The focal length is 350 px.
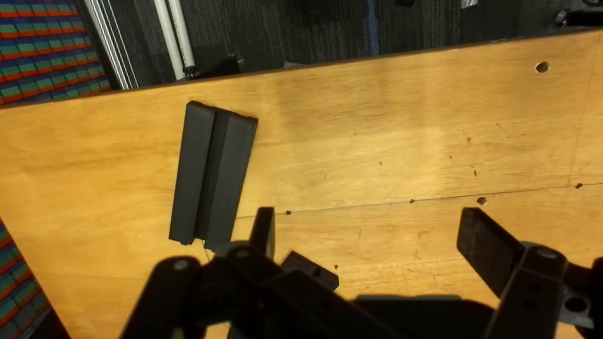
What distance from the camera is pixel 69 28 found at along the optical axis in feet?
2.966

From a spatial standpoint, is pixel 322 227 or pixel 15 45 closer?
pixel 322 227

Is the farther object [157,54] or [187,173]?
[157,54]

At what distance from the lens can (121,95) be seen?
0.323 m

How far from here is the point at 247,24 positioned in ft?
3.514

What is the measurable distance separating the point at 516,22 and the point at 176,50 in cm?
103.2

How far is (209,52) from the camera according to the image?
3.634ft

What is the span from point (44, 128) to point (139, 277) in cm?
19.4

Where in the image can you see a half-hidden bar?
(308,266)

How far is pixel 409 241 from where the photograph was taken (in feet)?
1.229

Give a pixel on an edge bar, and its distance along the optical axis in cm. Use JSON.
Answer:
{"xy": [215, 176], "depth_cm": 33.6}

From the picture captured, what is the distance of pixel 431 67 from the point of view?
29.8 centimetres

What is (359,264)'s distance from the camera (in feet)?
1.282

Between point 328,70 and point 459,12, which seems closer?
point 328,70

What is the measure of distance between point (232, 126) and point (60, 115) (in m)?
0.174

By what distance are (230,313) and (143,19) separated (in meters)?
1.166

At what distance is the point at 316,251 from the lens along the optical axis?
38.6cm

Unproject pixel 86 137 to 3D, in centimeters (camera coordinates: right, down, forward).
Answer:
(-21.4, -3.4, 34.3)

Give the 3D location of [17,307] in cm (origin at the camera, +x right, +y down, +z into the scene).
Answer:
(-49.6, 23.6, 60.2)
